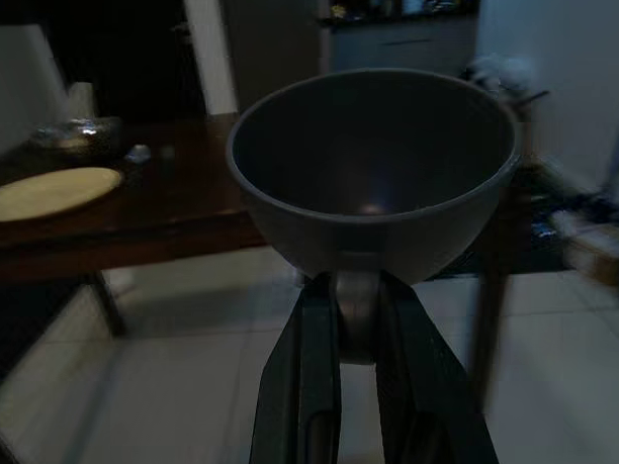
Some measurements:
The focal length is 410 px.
Estimate the true distance between the spot at pixel x=372, y=298 and the spot at pixel x=441, y=224. Measure in centimeters. Number only.
Answer: 2.5
Depth reading at the spot at pixel x=2, y=455 (centimeters)? Number only.
Answer: 72.3
I'm trying to figure out if the spot at pixel x=77, y=460 or the spot at pixel x=429, y=216 is closer to the camera. Which?
Answer: spot at pixel x=429, y=216
i need the depth for the spot at pixel x=441, y=264
Measure in centimeters. Number only.
Answer: 11.9
So how far is the spot at pixel x=2, y=455 from the spot at pixel x=441, y=264 (centimeters)? Number only.
Answer: 92.2
Depth-wise, which is further back, the spot at pixel x=441, y=224 or the spot at pixel x=163, y=238?
Answer: spot at pixel x=163, y=238
i need the depth for the spot at pixel x=372, y=298
Measure in centimeters. Number only.
Answer: 9.2
